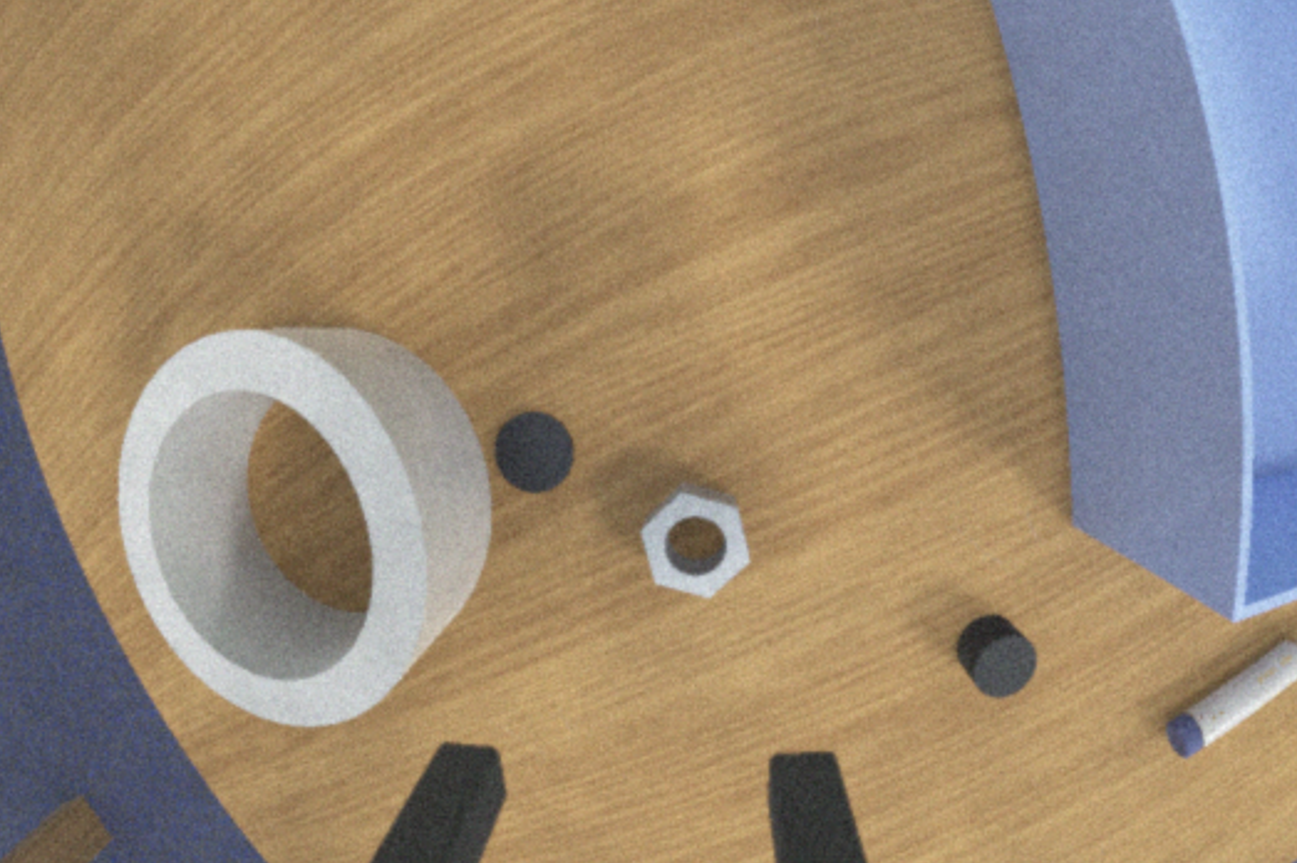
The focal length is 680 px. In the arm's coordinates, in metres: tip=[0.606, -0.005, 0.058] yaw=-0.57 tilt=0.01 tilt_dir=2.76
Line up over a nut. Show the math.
Nut: at (683, 566)
Going straight down, the gripper lands at: (676, 541)
Offset right in the image ≈ 0.003 m
Offset up in the image ≈ -0.004 m
Image right, in the arm's axes = (cos(yaw), sin(yaw)) = (cos(-0.57), sin(-0.57)) = (0.842, -0.540)
Image up, in the arm's axes = (-sin(yaw), cos(yaw)) = (0.540, 0.842)
Move = offset right * image right + offset up * image up = 0.003 * (0.842, -0.540) + (-0.004) * (0.540, 0.842) = (0.000, -0.005) m
Goal = tip + move = (0.606, -0.005) + (0.000, -0.005) = (0.606, -0.010) m
Distance to move = sqrt(0.000^2 + (-0.005)^2) = 0.005 m
Already lined up (within 0.02 m)? 0.005 < 0.02, so yes
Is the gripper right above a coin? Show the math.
Coin: at (534, 452)
Going straight down, the gripper lands at: (676, 541)
Offset right in the image ≈ -0.038 m
Offset up in the image ≈ 0.026 m
Image right, in the arm's axes = (cos(yaw), sin(yaw)) = (cos(-0.57), sin(-0.57)) = (0.842, -0.540)
Image up, in the arm's axes = (-sin(yaw), cos(yaw)) = (0.540, 0.842)
Move = offset right * image right + offset up * image up = -0.038 * (0.842, -0.540) + 0.026 * (0.540, 0.842) = (-0.018, 0.042) m
Goal = tip + move = (0.606, -0.005) + (-0.018, 0.042) = (0.588, 0.037) m
Distance to move = sqrt((-0.018)^2 + 0.042^2) = 0.046 m
Lined up (within 0.02 m)? 0.046 >= 0.02, so no
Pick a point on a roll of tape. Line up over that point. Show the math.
Roll of tape: at (221, 546)
Going straight down, the gripper lands at: (676, 541)
Offset right in the image ≈ -0.142 m
Offset up in the image ≈ 0.003 m
Image right, in the arm's axes = (cos(yaw), sin(yaw)) = (cos(-0.57), sin(-0.57)) = (0.842, -0.540)
Image up, in the arm's axes = (-sin(yaw), cos(yaw)) = (0.540, 0.842)
Move = offset right * image right + offset up * image up = -0.142 * (0.842, -0.540) + 0.003 * (0.540, 0.842) = (-0.118, 0.079) m
Goal = tip + move = (0.606, -0.005) + (-0.118, 0.079) = (0.488, 0.074) m
Distance to move = sqrt((-0.118)^2 + 0.079^2) = 0.142 m
Already lined up (within 0.02 m)? 0.142 >= 0.02, so no
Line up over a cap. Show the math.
Cap: at (995, 655)
Going straight down, the gripper lands at: (676, 541)
Offset right in the image ≈ 0.092 m
Offset up in the image ≈ -0.030 m
Image right, in the arm's axes = (cos(yaw), sin(yaw)) = (cos(-0.57), sin(-0.57)) = (0.842, -0.540)
Image up, in the arm's axes = (-sin(yaw), cos(yaw)) = (0.540, 0.842)
Move = offset right * image right + offset up * image up = 0.092 * (0.842, -0.540) + (-0.030) * (0.540, 0.842) = (0.061, -0.075) m
Goal = tip + move = (0.606, -0.005) + (0.061, -0.075) = (0.667, -0.080) m
Distance to move = sqrt(0.061^2 + (-0.075)^2) = 0.097 m
Already lined up (within 0.02 m)? 0.097 >= 0.02, so no
